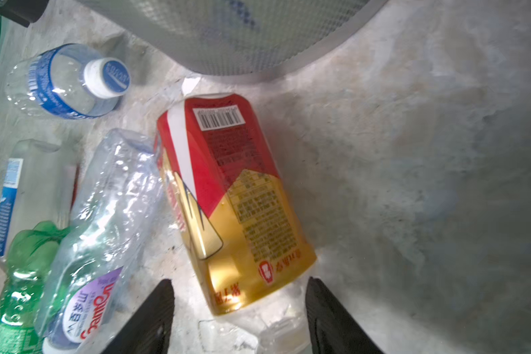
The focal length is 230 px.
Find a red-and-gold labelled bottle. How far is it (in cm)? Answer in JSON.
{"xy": [232, 191], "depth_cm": 9.4}
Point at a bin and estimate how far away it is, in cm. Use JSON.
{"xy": [221, 16], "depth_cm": 9.8}
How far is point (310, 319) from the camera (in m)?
0.088
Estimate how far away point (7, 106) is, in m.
0.417
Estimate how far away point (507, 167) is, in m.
0.097
